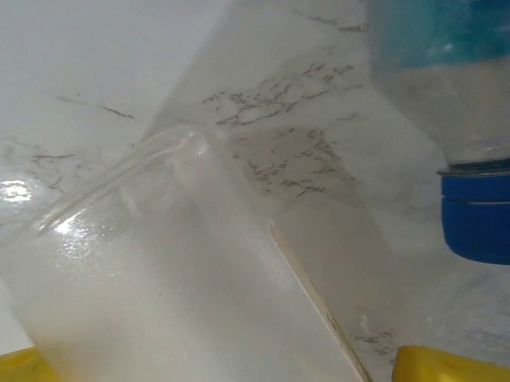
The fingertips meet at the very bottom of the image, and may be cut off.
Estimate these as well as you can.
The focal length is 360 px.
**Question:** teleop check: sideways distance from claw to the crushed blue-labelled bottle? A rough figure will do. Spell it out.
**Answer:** right: sixty-six millimetres

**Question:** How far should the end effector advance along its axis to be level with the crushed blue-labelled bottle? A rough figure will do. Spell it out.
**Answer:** fifty-three millimetres

